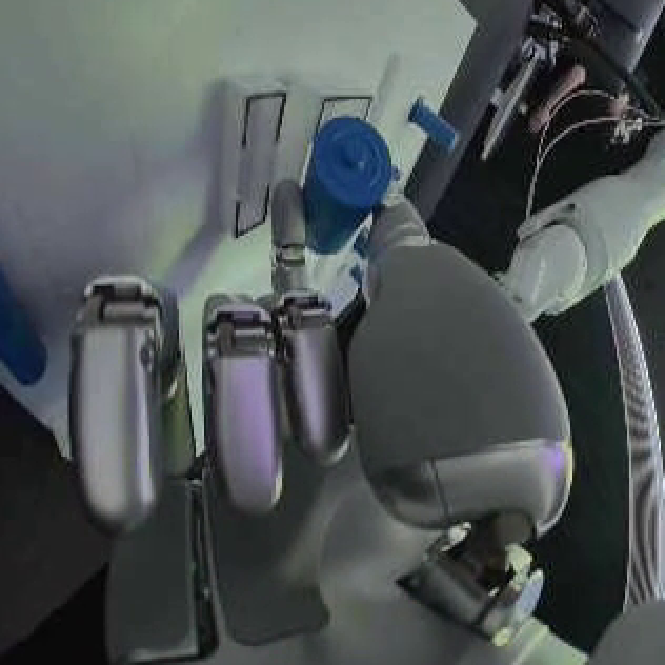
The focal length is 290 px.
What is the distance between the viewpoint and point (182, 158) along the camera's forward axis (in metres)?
0.086

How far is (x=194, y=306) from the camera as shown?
0.471 feet

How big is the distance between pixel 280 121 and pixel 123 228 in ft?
0.223

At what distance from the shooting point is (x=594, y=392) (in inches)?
54.32

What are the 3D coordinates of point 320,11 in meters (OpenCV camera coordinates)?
(-0.006, -0.103, 0.083)

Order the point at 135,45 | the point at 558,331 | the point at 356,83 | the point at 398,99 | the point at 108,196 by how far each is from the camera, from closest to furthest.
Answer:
the point at 135,45, the point at 108,196, the point at 356,83, the point at 398,99, the point at 558,331

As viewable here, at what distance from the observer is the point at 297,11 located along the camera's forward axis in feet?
0.253

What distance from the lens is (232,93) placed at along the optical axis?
0.079 m

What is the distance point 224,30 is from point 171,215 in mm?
59

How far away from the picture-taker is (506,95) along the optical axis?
3.680 feet

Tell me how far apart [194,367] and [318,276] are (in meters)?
0.137

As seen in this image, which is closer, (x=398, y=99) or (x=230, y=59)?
(x=230, y=59)

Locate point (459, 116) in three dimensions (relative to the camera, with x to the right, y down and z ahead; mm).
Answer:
(194, -256, 347)

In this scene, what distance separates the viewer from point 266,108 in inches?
3.37

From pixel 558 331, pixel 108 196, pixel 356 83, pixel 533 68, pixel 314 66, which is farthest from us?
pixel 558 331

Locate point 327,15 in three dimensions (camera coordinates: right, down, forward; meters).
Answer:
(-0.004, -0.104, 0.087)

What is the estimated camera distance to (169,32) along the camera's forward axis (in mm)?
54

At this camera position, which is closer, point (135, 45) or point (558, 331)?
point (135, 45)

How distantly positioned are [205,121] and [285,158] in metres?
0.038

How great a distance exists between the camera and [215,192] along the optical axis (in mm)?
109

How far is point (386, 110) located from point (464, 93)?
23.5 centimetres

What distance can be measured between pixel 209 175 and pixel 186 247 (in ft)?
0.095

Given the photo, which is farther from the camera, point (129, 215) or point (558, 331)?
point (558, 331)
